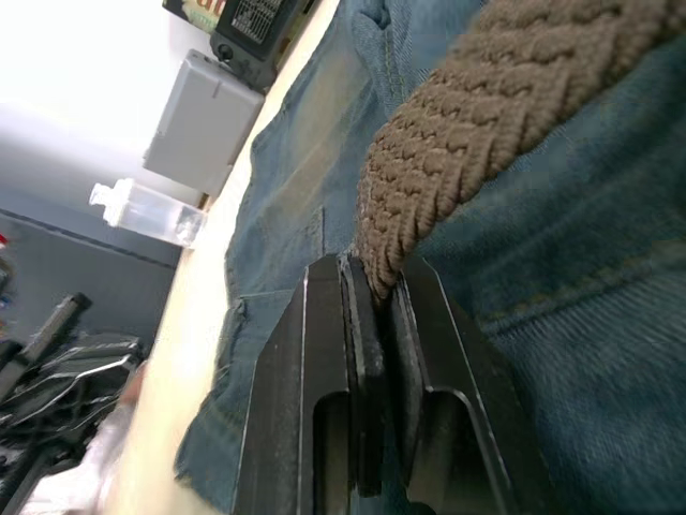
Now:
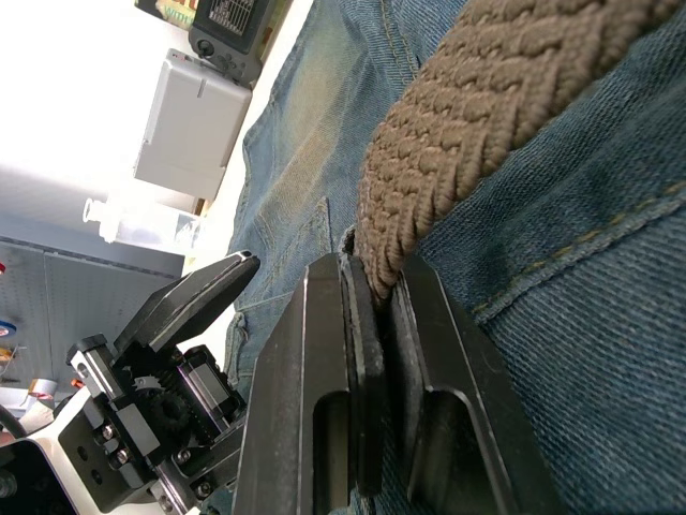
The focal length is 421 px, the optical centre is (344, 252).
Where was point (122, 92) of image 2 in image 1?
[141, 85]
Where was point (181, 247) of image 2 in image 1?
[181, 238]
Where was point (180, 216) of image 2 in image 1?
[183, 208]
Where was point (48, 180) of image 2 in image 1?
[59, 161]
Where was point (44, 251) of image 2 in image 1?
[47, 229]
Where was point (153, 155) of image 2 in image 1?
[164, 147]
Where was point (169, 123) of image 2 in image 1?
[183, 119]
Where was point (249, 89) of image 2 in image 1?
[262, 95]
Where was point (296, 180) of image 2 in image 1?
[295, 188]
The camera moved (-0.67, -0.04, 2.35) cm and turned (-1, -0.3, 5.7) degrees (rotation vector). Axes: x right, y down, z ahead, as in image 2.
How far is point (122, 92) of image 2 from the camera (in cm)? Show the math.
In image 1: (141, 85)
Lens distortion: small
Without the rotation = (141, 85) rotated by (1, 0.3, -5.7) degrees = (126, 98)
Parallax in y = 98 - 92 = 6 px, too small to triangulate
Depth by eye ≈ 69.7 cm
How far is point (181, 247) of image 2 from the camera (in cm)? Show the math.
In image 1: (181, 238)
Lens distortion: small
Without the rotation = (181, 238) rotated by (1, 0.3, -5.7) degrees = (183, 247)
Parallax in x = 183 - 181 = 2 px, too small to triangulate
Depth by eye ≈ 66.7 cm
